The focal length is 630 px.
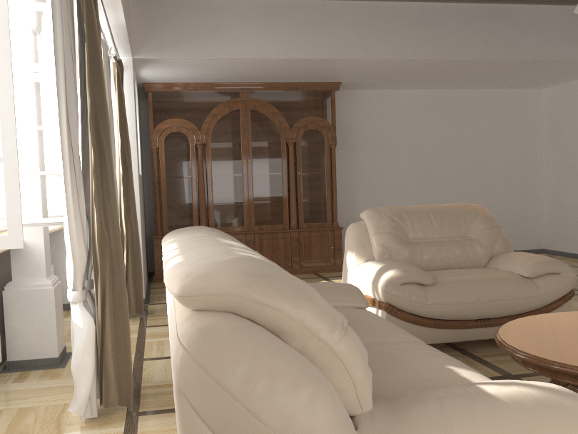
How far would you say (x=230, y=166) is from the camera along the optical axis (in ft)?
24.6

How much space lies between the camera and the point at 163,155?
24.1 feet

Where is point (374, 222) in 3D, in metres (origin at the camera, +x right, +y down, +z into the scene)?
(0.60, 0.04, 4.43)

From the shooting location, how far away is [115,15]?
175 inches

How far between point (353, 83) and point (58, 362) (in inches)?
205

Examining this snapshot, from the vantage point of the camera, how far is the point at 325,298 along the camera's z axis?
312 cm

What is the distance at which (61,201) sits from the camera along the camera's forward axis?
5.77 metres

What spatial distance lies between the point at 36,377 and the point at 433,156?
6.27 metres

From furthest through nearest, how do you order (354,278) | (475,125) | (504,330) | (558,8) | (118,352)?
(475,125) → (558,8) → (354,278) → (118,352) → (504,330)

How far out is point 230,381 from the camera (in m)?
1.28

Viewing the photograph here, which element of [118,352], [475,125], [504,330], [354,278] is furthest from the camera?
[475,125]

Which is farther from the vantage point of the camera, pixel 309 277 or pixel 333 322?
pixel 309 277

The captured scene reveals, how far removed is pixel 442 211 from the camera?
4.56 metres

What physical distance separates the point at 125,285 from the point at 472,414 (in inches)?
79.0

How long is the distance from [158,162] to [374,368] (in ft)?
18.9

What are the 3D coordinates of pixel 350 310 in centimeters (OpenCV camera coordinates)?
(29, 44, 296)

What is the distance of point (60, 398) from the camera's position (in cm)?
329

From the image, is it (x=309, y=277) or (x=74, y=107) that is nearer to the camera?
(x=74, y=107)

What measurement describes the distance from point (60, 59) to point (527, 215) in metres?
7.75

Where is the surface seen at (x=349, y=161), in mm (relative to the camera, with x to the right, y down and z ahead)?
(795, -728, 8376)

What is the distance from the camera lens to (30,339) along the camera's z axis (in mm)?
3863

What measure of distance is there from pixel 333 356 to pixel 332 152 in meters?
6.40

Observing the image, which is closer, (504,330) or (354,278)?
(504,330)
